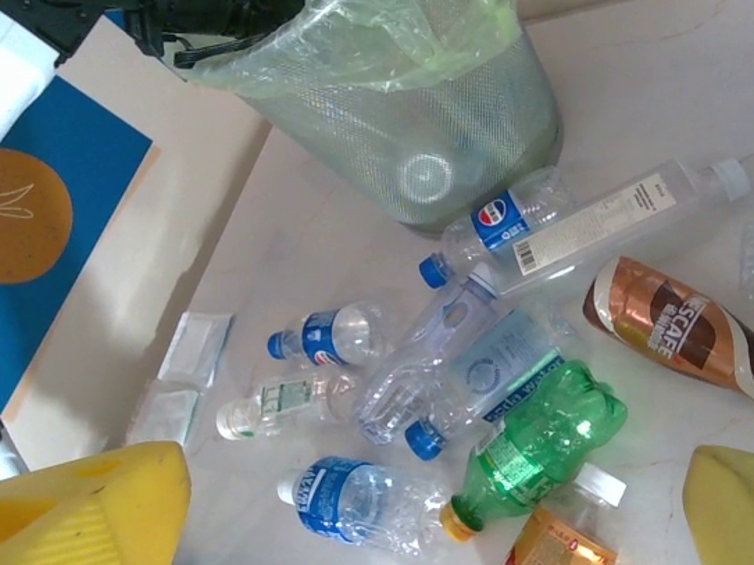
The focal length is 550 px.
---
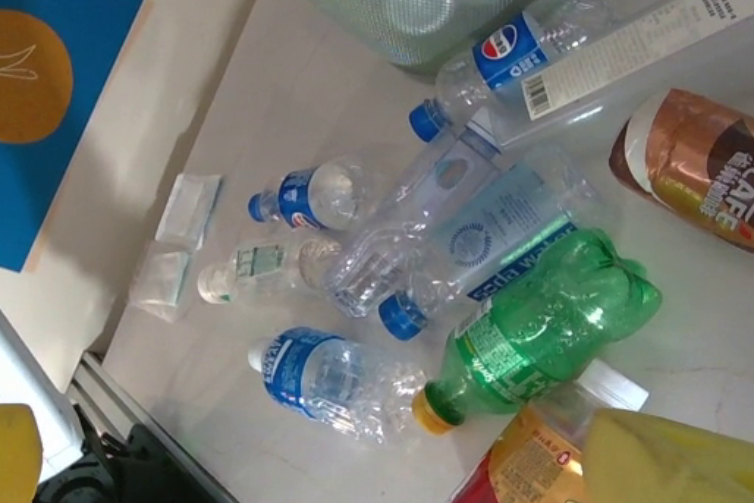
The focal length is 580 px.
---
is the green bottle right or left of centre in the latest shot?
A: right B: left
A: right
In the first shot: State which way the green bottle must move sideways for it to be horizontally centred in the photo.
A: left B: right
A: left
